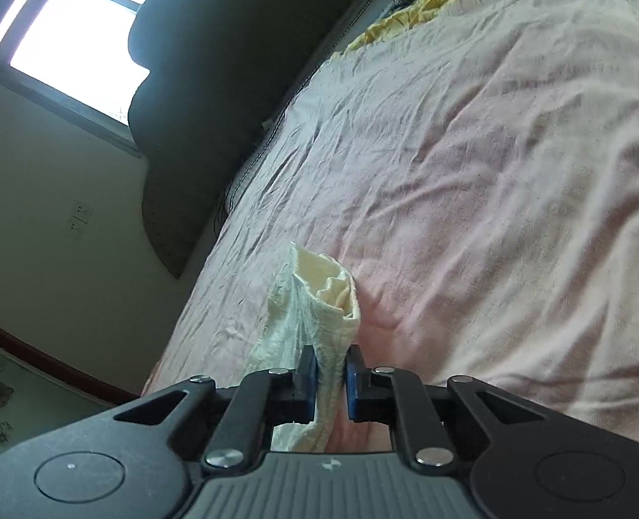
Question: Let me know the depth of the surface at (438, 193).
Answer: around 195 millimetres

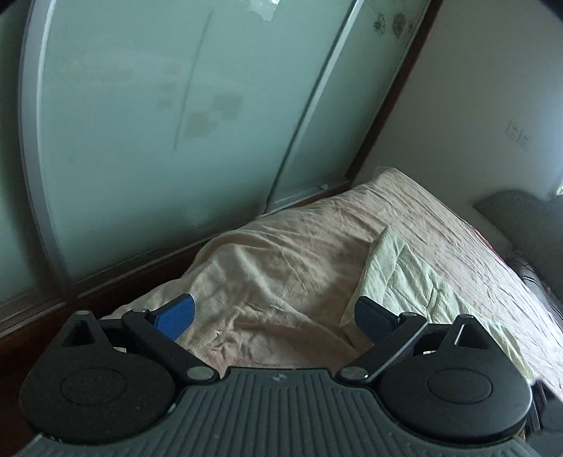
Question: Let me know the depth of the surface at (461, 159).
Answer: around 1141 millimetres

